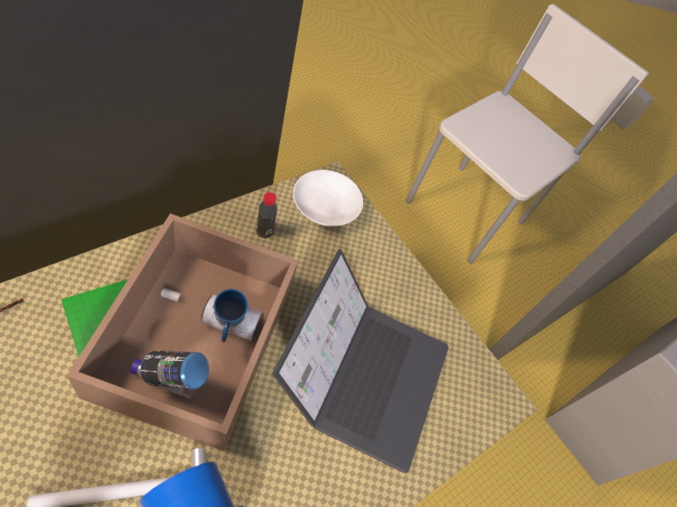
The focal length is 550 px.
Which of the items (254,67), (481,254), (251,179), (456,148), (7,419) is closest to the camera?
(7,419)

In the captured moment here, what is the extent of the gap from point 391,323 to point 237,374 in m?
0.38

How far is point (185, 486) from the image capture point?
479 millimetres

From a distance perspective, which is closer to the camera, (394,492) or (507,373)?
(394,492)

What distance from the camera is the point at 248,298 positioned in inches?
49.36

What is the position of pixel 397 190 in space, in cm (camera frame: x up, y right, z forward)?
(28.4, 26.5, 245.4)

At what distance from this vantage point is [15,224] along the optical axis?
1457 millimetres

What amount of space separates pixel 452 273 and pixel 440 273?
0.174ft

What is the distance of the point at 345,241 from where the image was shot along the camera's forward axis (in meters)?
1.41

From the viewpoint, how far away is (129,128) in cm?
142.5

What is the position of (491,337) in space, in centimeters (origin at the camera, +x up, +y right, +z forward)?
(-32.8, 59.5, 212.5)

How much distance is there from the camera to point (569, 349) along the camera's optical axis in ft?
7.12

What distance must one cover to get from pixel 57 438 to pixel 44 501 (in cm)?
11.5

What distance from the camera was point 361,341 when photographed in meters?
1.24

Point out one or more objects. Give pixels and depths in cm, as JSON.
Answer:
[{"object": "mug", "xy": [230, 309], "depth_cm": 114.7}, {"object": "laptop", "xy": [360, 371], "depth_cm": 120.1}, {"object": "bottle", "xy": [266, 215], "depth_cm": 128.4}, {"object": "can", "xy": [174, 369], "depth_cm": 97.2}]

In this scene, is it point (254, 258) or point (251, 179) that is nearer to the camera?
point (254, 258)

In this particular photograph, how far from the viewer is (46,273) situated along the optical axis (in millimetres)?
1190

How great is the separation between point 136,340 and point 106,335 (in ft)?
0.35
